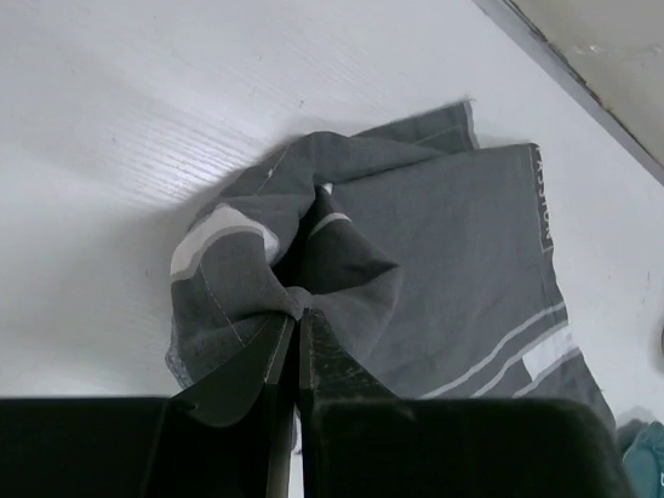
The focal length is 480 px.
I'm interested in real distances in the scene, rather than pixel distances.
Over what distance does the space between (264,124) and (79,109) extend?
10.7cm

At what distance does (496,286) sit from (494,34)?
8.69 inches

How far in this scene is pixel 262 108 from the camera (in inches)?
11.87

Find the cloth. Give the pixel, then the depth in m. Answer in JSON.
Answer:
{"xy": [325, 252], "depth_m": 0.278}

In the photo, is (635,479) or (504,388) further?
(635,479)

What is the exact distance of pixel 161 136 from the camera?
0.879ft

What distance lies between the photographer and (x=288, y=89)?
312 millimetres

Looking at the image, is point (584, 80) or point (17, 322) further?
point (584, 80)

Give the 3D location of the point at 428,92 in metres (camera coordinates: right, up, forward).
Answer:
(0.076, 0.123, 0.381)

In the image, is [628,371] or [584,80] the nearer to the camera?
[584,80]

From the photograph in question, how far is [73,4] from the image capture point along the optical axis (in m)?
0.241

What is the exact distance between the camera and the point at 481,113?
418mm

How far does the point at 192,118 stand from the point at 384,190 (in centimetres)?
13.8

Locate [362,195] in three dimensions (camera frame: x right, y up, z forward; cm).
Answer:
(2.1, 3.6, 32.7)

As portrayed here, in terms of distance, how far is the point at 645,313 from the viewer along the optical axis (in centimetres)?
60.8

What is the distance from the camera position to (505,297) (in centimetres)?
43.1

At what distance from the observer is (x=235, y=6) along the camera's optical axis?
28.9cm

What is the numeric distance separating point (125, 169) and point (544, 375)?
1.381 ft
